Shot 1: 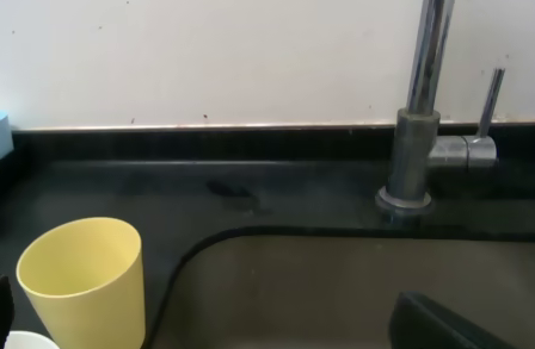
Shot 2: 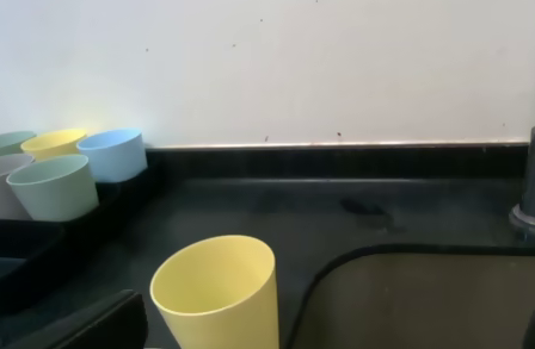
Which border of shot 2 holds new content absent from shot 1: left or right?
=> left
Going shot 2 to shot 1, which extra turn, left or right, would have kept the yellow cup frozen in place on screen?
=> left
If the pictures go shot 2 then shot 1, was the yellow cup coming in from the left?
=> no
